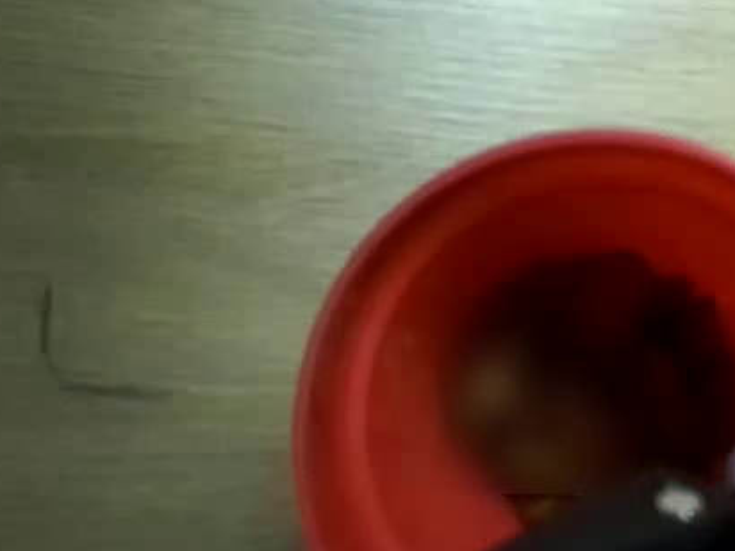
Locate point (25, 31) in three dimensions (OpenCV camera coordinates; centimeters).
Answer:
(-8.0, -5.8, 33.5)

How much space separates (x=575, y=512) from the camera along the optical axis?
119 millimetres

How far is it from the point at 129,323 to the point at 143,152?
4.2cm

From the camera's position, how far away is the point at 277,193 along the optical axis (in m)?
0.340

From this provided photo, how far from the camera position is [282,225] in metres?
0.341

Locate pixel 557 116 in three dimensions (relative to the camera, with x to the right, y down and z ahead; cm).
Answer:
(5.0, -4.2, 34.2)

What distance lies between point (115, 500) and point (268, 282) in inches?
2.60

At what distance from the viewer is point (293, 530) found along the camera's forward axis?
346 mm

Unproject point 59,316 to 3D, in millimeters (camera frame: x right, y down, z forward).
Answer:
(-73, 10, 339)

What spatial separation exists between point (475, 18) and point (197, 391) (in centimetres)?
11.8

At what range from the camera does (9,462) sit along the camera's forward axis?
1.119 feet

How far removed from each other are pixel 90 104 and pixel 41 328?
0.056 meters

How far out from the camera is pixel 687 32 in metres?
0.343

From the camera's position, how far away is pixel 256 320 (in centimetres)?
34.2

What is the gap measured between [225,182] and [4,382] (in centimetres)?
7.2

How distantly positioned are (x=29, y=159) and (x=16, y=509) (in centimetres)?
8.6

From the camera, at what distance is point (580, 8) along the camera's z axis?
341 millimetres

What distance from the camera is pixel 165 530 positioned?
1.130 ft
